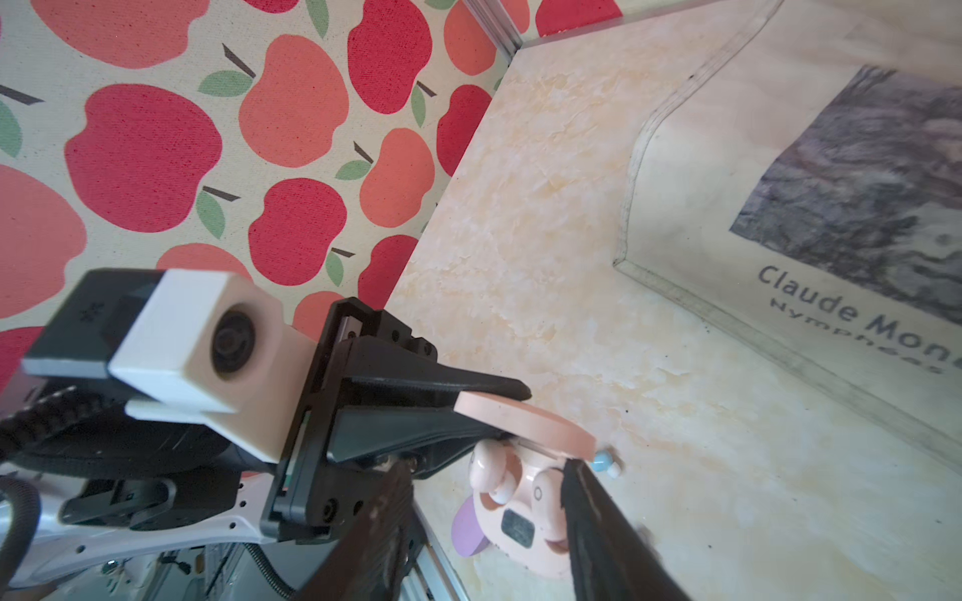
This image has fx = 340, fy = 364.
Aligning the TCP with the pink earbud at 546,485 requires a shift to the right.
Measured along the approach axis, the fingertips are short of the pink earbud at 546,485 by 19 mm.
